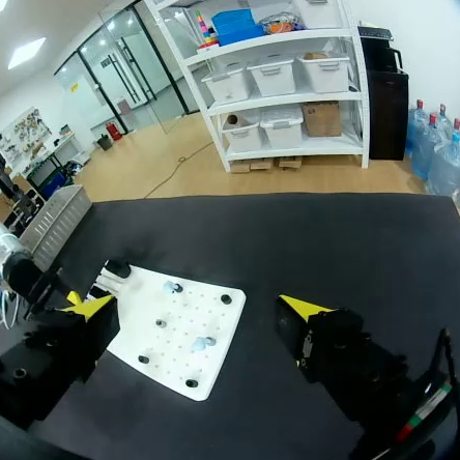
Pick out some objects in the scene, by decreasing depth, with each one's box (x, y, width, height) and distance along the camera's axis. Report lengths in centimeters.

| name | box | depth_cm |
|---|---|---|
| red fire extinguisher | [106, 122, 16, 19] | 404.3 |
| black trash can | [97, 135, 16, 16] | 392.9 |
| white storage bin | [222, 117, 43, 35] | 152.0 |
| white storage bin | [260, 105, 44, 44] | 133.5 |
| cardboard box | [303, 102, 40, 35] | 130.4 |
| white metal shelf | [227, 132, 136, 30] | 127.9 |
| white storage bin | [202, 63, 50, 40] | 124.1 |
| white metal shelf | [208, 85, 155, 31] | 108.9 |
| white storage bin | [248, 55, 48, 42] | 107.6 |
| white storage bin | [298, 56, 51, 37] | 89.5 |
| gray plastic crate | [20, 185, 71, 85] | 53.4 |
| white pegboard | [95, 266, 151, 135] | 27.2 |

